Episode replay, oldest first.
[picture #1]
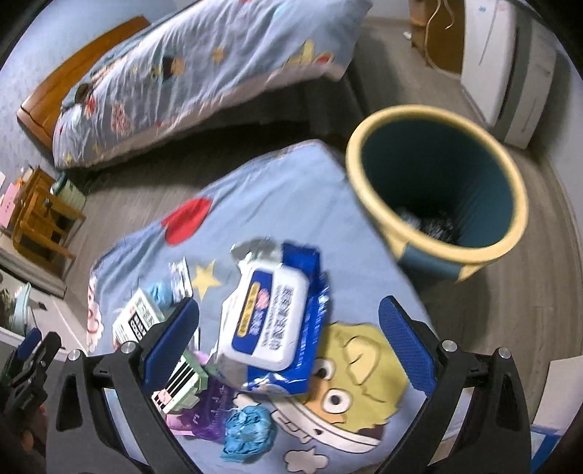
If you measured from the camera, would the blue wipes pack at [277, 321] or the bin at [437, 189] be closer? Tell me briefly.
Pretty sure it's the blue wipes pack.
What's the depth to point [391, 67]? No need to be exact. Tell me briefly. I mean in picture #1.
Point [391, 67] sits about 83 centimeters away.
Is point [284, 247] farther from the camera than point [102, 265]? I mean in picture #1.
No.
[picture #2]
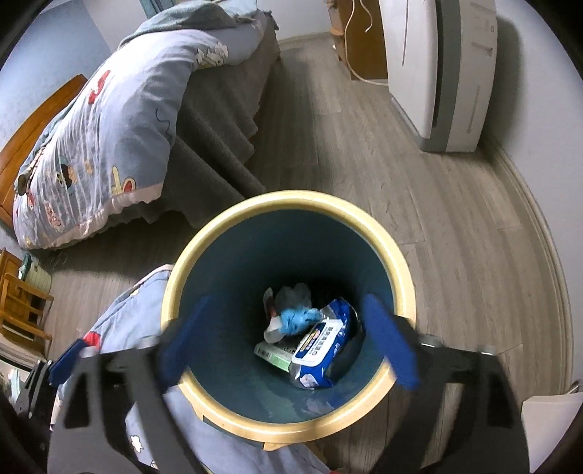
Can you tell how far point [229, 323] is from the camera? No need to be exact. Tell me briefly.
Roughly 32 centimeters from the viewpoint.
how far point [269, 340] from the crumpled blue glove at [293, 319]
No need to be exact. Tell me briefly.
About 5 centimeters apart.
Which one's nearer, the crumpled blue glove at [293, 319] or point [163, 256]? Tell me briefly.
The crumpled blue glove at [293, 319] is nearer the lens.
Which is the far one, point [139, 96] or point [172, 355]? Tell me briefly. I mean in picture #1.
Looks like point [139, 96].
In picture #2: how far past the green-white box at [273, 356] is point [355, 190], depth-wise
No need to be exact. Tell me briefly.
It's 23 centimeters deeper.
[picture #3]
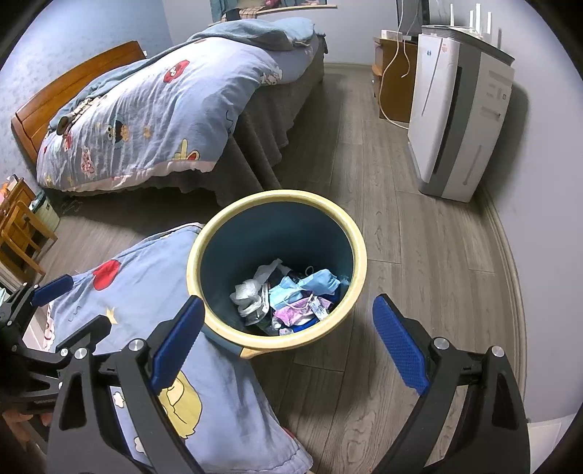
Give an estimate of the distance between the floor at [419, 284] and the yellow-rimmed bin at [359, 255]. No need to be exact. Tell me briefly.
Roughly 36 centimeters in a straight line.
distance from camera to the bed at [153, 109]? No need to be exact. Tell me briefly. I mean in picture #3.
I'd say 41 centimeters.
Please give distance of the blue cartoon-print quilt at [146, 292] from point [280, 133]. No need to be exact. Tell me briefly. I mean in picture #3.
59 centimeters or so.
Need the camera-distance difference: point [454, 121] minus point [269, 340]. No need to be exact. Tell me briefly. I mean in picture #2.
Around 11 centimeters deeper.
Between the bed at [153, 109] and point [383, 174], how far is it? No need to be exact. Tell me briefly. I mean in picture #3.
The distance is about 80 centimeters.
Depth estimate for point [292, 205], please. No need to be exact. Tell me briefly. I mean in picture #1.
Looks like 27 centimeters.
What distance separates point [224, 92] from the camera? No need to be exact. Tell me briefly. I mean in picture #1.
It's roughly 38 centimeters from the lens.
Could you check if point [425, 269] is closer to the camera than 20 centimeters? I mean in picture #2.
No.
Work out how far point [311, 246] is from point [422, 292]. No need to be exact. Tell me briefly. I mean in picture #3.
About 34 centimeters.
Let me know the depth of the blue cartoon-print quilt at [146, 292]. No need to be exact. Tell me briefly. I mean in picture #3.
Close to 33 centimeters.
